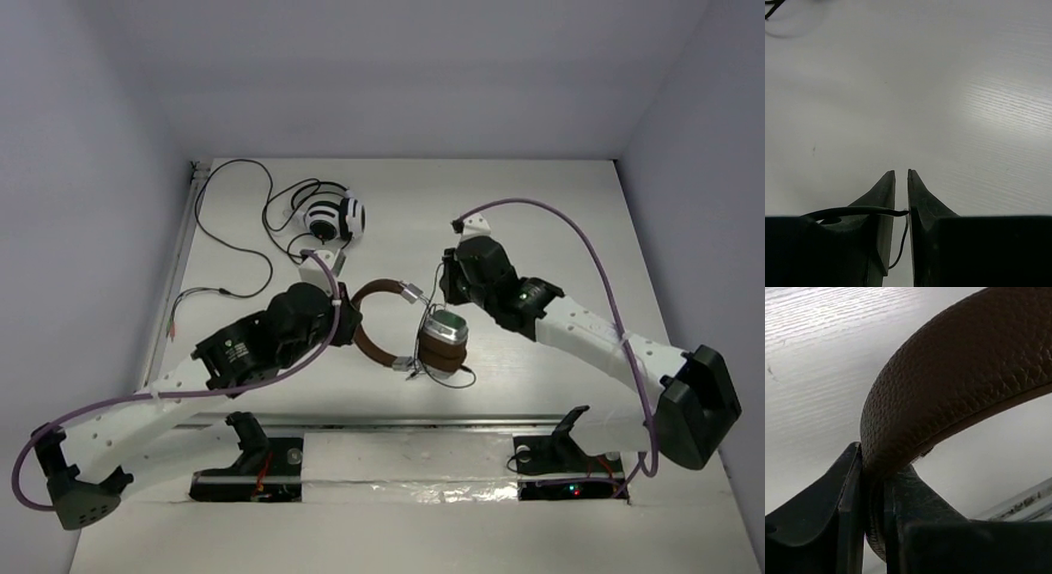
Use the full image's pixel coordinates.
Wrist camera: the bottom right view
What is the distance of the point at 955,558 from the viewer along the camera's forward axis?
3.3 cm

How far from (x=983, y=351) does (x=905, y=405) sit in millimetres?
23

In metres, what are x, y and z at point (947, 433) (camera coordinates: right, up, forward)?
(0.009, -0.001, 0.098)

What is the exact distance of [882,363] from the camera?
0.382m

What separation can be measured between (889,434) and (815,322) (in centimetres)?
28.5

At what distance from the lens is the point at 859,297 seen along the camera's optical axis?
376mm

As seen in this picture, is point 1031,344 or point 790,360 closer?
point 1031,344

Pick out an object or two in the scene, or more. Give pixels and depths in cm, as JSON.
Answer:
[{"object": "brown headband", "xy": [1026, 337], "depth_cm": 8.9}]

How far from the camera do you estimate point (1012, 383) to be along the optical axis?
88mm

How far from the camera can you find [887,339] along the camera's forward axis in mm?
385

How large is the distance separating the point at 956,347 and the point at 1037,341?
0.019 metres

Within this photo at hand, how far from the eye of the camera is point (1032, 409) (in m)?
0.442

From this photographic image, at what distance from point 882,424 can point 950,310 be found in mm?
35

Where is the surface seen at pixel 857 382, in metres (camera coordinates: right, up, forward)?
(-0.046, 0.044, 0.372)

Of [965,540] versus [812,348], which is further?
[812,348]

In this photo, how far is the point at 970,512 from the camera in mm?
408

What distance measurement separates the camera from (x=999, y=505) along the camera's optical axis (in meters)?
0.421
